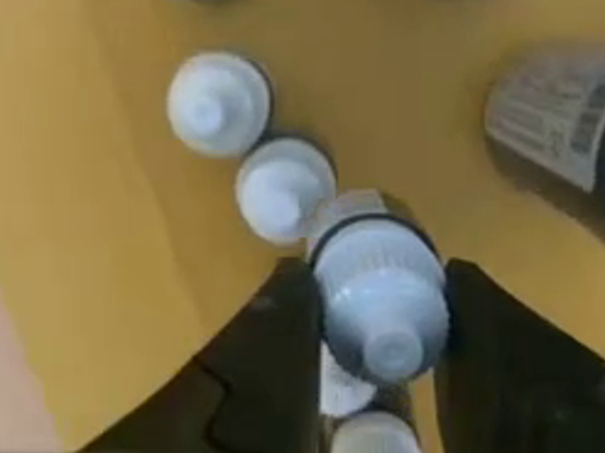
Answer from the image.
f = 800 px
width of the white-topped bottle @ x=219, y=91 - 2 cm.
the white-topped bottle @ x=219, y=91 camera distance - 13 cm.
